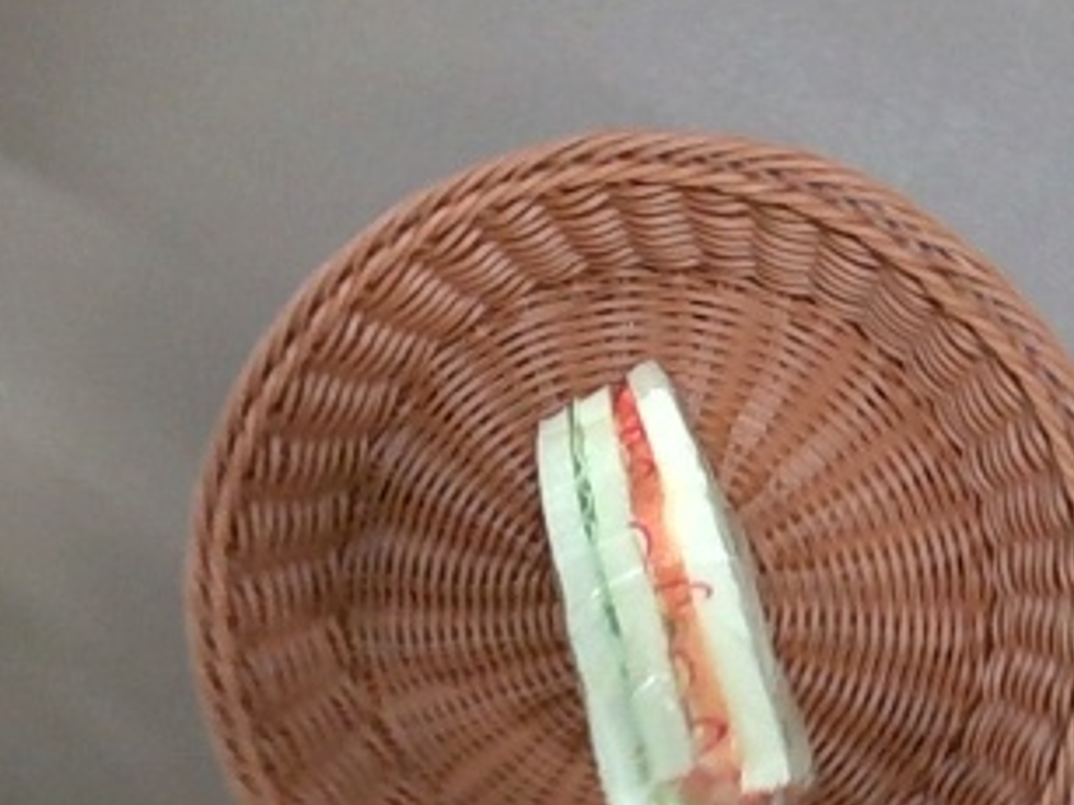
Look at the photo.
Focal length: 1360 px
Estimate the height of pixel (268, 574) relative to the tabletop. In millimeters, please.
About 36 millimeters
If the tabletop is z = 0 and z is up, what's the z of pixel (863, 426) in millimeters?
About 17 millimeters
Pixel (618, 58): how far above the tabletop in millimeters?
About 0 millimeters
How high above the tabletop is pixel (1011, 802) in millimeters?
About 41 millimeters
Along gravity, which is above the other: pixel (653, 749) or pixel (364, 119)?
Pixel (653, 749)
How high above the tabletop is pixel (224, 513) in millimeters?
About 55 millimeters
